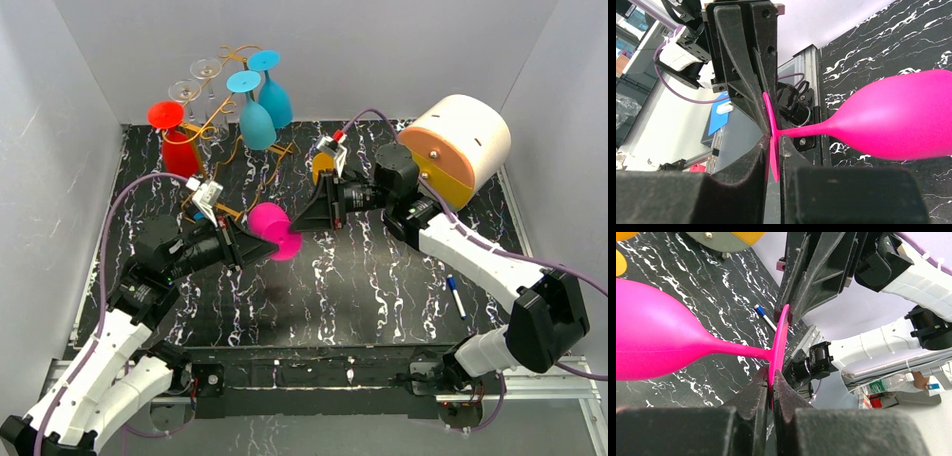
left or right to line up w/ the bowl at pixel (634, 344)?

left

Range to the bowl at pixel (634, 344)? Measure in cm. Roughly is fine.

12

